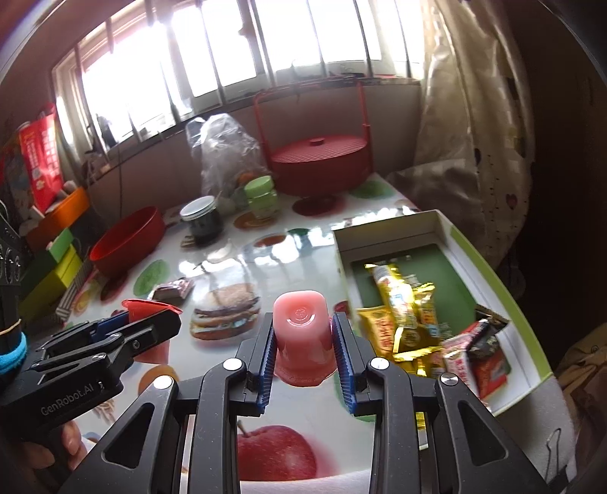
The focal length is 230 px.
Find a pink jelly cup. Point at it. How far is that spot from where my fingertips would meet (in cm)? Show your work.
Where the fingertips would meet: at (304, 322), depth ≈ 12.9 cm
Pink jelly cup: at (301, 323), depth ≈ 9.5 cm
Ahead = object depth - fingertip depth = 9.5 - 12.9 = -3.4 cm
Right of the fingertips ≈ -0.2 cm
Down from the fingertips ≈ -0.9 cm
Straight-line distance = √(ahead² + right² + down²) = √((-3.4)² + (-0.2)² + (-0.9)²) = 3.5 cm
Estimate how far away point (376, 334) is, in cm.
17.9
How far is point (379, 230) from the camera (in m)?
0.278
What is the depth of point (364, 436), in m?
0.134
